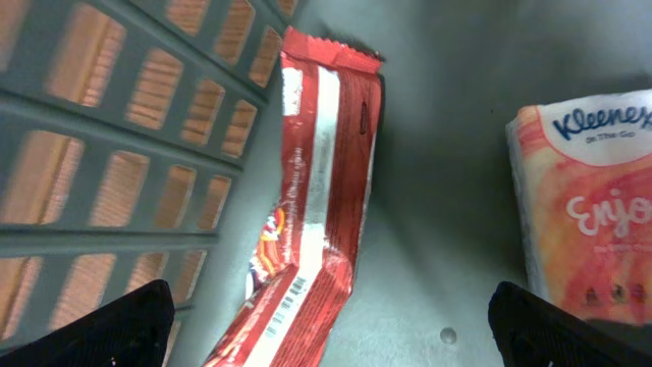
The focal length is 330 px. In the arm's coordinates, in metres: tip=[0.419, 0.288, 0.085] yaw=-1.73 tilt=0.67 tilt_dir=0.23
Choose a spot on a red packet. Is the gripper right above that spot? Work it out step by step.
Red packet: pixel (307, 250)
Going straight down, the gripper lands at: (362, 278)
Gap right in the image: about -0.017 m
Gap up in the image: about 0.013 m
Image right, in the arm's axes = (cos(yaw), sin(yaw)) = (cos(-1.73), sin(-1.73)) = (-0.159, -0.987)
Image up, in the arm's axes = (-sin(yaw), cos(yaw)) = (0.987, -0.159)
Move = gap right * image right + gap up * image up = -0.017 * (-0.159, -0.987) + 0.013 * (0.987, -0.159) = (0.016, 0.015) m
Target = tip + move = (0.419, 0.288) + (0.016, 0.015) = (0.435, 0.303) m
Length of the move = sqrt(0.016^2 + 0.015^2) = 0.022 m
Lined up (within 0.02 m)? 0.022 >= 0.02, so no
